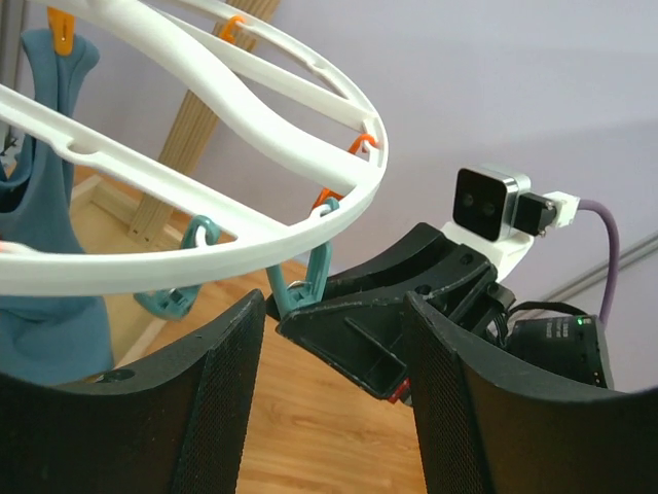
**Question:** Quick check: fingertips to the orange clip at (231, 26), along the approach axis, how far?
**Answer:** 27.5 cm

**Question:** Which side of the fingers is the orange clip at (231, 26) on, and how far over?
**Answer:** 8.7 cm to the left

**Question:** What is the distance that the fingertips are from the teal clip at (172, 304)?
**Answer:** 5.9 cm

